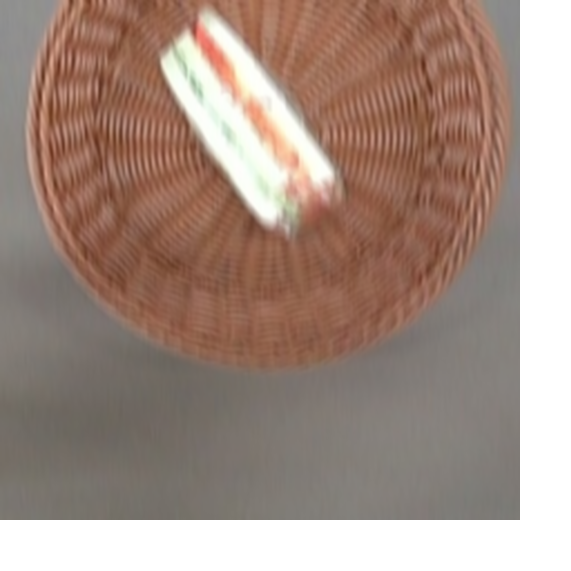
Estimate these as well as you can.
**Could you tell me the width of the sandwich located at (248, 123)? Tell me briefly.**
Around 5.4 cm, I'd say.

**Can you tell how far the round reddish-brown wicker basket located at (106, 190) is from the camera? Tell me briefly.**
58.0 cm from the camera.

